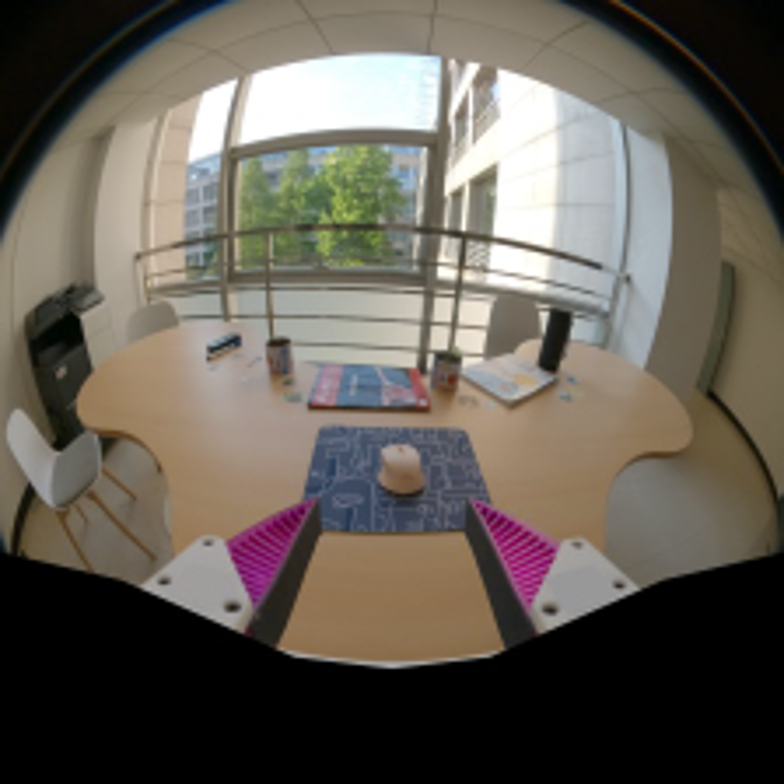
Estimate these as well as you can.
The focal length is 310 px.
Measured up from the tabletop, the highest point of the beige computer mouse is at 0.046 meters.
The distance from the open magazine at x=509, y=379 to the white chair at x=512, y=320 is 0.933 meters.
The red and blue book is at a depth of 0.757 meters.
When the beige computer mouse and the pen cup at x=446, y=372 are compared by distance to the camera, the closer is the beige computer mouse.
